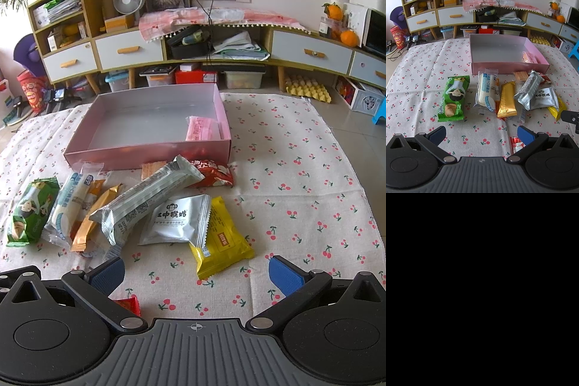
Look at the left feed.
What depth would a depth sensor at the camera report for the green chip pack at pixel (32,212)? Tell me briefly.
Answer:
I'd estimate 24.3 cm.
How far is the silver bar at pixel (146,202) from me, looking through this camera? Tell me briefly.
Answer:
It's 23.7 cm away.
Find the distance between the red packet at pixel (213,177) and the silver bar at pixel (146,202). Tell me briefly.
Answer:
Best guess: 9.8 cm.
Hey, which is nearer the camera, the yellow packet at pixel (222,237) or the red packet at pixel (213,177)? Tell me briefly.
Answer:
The yellow packet, I think.
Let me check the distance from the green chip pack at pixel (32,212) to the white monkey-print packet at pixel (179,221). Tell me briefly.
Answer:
It comes to 20.5 cm.
